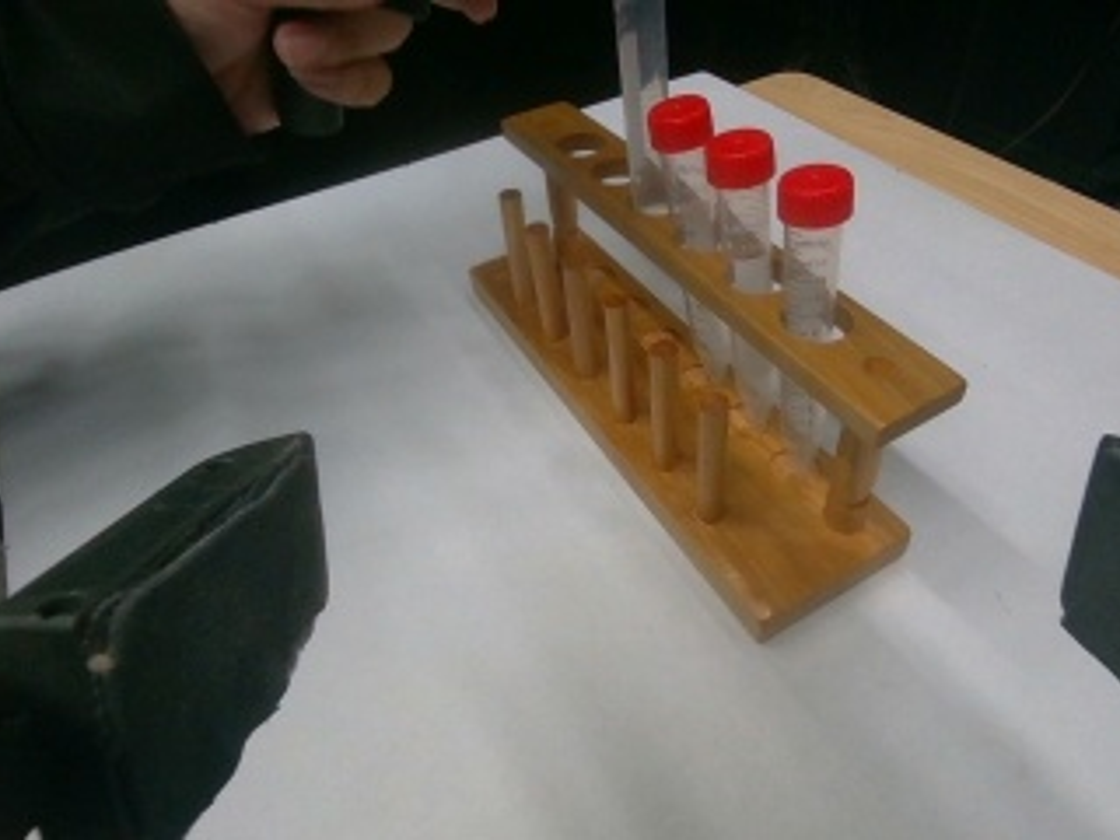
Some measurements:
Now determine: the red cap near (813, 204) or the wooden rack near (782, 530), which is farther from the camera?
the wooden rack
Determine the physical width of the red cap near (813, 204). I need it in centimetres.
2.0 centimetres
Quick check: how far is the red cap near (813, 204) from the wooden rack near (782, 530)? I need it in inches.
4.6 inches
